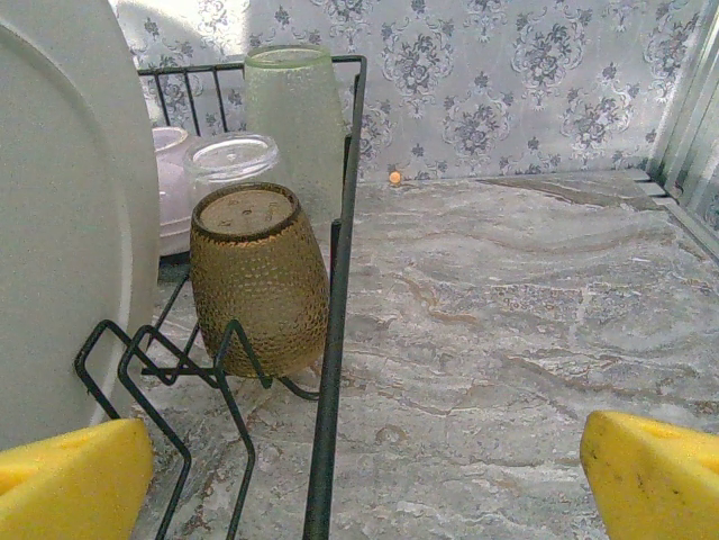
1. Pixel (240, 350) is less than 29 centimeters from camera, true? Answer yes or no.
yes
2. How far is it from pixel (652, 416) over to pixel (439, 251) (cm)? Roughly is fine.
Approximately 17 centimeters.
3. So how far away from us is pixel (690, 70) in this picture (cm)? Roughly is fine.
Pixel (690, 70) sits about 39 centimeters away.
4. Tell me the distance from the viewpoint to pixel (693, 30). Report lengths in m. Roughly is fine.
0.38 meters.
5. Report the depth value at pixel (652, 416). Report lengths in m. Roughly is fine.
The depth is 0.22 meters.
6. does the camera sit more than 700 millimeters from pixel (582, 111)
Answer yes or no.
no
